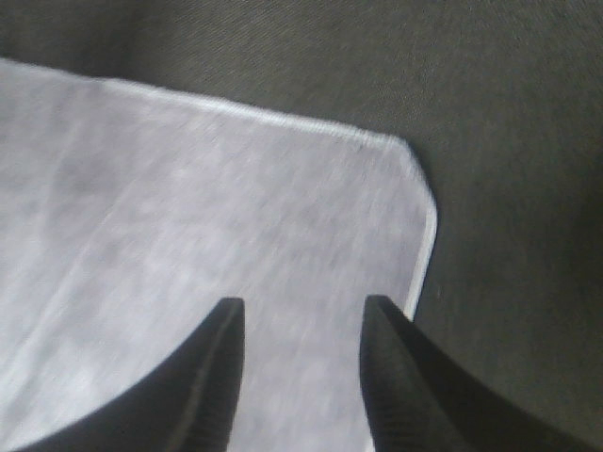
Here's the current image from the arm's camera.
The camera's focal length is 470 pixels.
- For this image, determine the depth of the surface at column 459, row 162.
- 25 cm
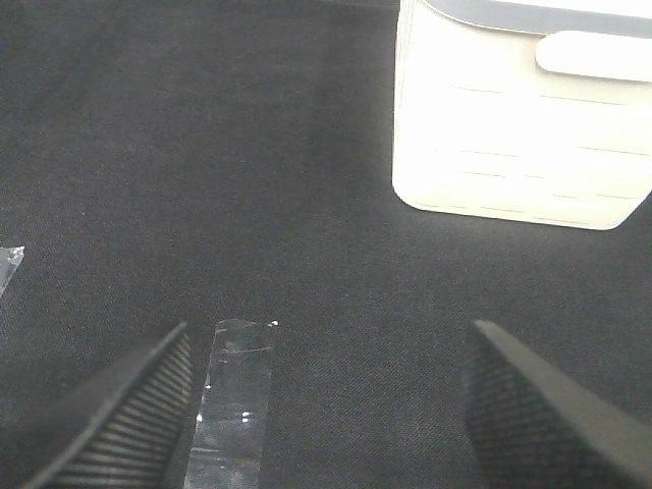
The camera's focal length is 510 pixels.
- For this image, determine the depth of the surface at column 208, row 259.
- 41 cm
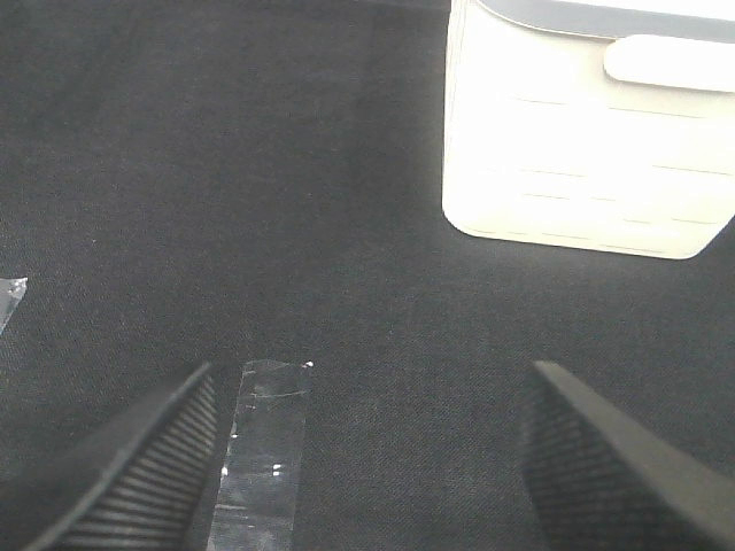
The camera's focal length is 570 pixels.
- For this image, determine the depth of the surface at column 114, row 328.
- 39 cm
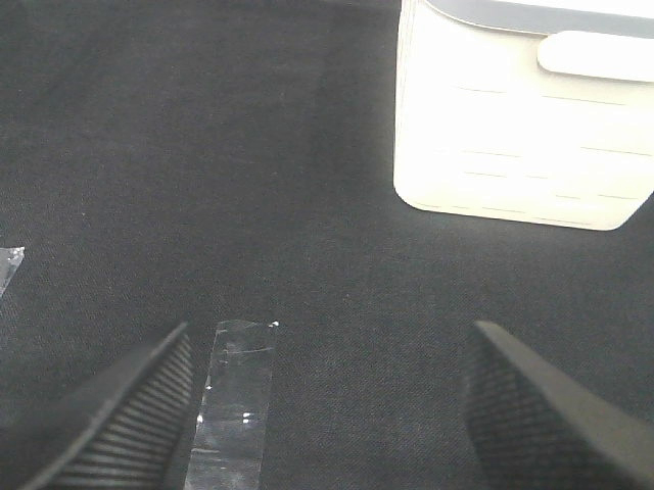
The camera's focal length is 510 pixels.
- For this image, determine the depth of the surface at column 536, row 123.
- 36 cm
